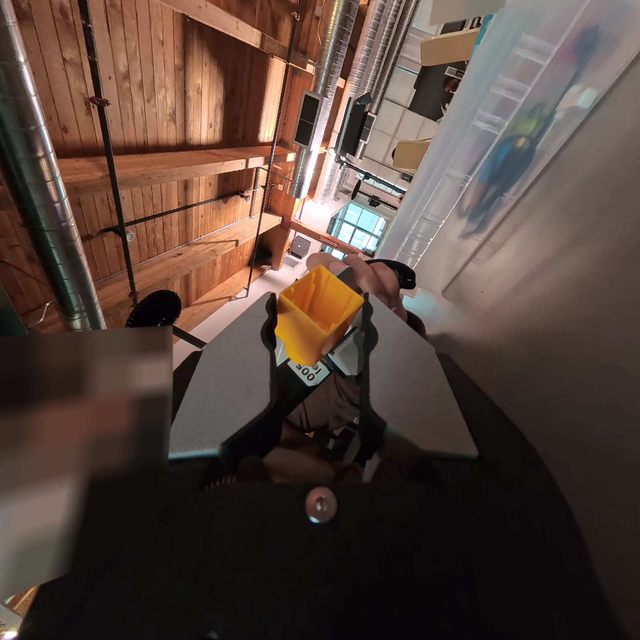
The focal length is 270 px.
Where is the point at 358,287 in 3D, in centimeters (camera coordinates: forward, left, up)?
(24.5, -3.5, 3.0)

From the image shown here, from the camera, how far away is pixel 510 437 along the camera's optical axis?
2.61 inches

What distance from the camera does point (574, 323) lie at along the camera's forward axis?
129 millimetres

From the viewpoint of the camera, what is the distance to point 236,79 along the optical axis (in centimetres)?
333.6

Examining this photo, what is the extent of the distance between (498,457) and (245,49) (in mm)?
4675

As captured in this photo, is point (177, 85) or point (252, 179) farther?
point (252, 179)

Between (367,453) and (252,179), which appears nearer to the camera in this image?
(367,453)

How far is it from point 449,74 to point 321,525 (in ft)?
17.54

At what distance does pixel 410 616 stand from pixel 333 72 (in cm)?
519.3

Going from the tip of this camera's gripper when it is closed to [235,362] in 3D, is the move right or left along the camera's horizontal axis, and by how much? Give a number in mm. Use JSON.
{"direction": "left", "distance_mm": 27}

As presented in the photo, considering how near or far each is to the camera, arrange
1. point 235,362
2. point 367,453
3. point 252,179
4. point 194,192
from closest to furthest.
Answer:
point 235,362 → point 367,453 → point 194,192 → point 252,179

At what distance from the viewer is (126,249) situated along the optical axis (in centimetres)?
244.6

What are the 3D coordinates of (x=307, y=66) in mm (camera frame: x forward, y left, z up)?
(3924, 183, 3699)

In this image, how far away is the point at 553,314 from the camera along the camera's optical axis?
0.476 ft

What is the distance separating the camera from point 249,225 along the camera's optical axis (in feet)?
16.17

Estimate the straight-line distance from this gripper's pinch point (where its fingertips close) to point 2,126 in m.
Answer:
2.06

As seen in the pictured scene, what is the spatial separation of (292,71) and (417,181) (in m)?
5.43

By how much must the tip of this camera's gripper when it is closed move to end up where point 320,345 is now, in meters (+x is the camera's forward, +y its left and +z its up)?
(-0.019, -0.001, -0.027)

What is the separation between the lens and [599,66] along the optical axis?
19.7 cm

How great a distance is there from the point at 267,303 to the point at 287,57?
468.1 cm

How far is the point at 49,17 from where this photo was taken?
173.3cm

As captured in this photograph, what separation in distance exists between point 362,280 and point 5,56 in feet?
6.49

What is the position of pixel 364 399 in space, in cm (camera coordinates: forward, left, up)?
(7.5, -1.2, -2.2)

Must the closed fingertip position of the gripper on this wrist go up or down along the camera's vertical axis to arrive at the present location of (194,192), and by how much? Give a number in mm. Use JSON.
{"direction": "up", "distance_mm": 1687}

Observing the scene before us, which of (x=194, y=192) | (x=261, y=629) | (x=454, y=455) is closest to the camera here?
(x=261, y=629)

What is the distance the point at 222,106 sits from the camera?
335.1cm
